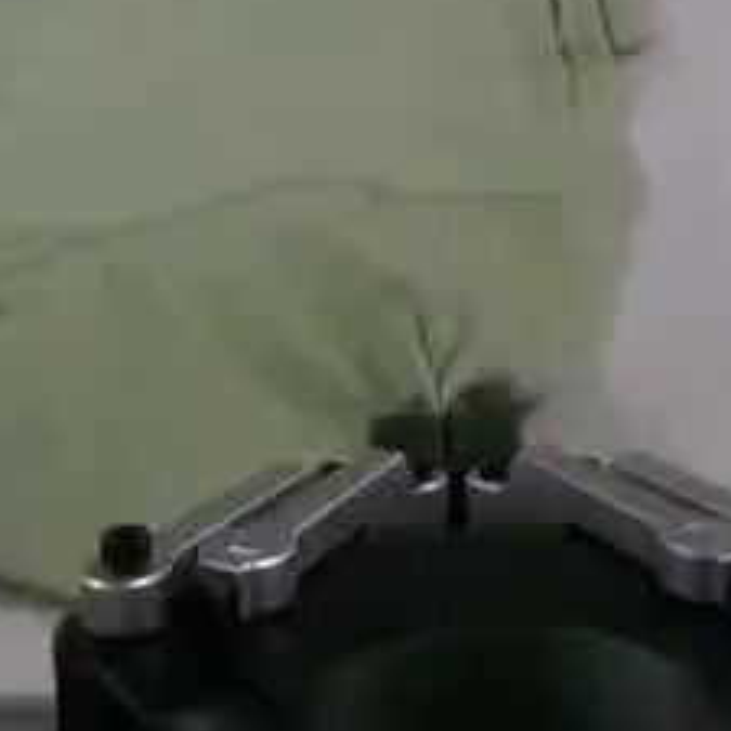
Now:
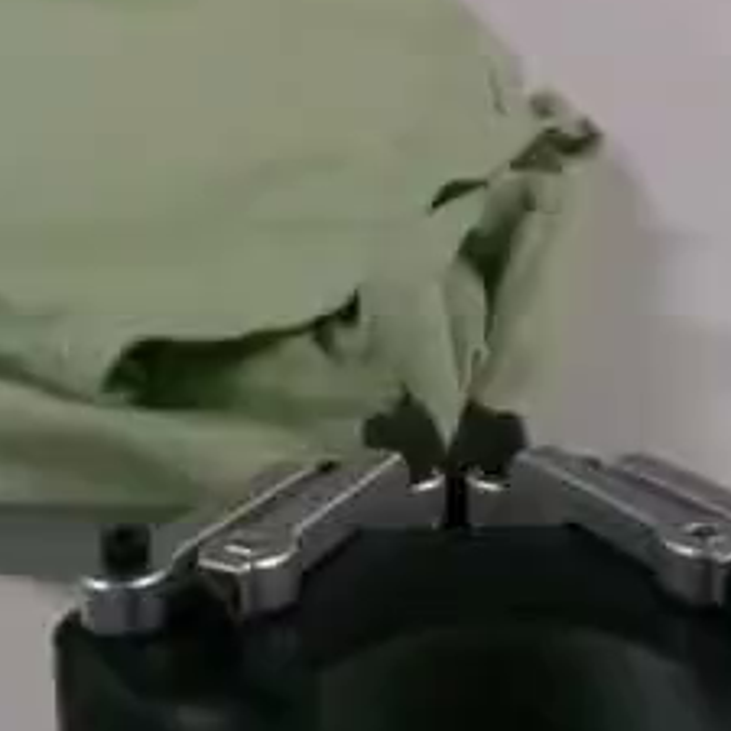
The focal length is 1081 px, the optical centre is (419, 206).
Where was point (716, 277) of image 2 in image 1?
out of view
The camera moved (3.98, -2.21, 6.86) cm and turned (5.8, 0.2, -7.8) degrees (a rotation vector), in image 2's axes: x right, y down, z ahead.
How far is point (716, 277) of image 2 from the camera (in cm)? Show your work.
In image 1: out of view, so can't triangulate
Estimated depth ~ 34.1 cm
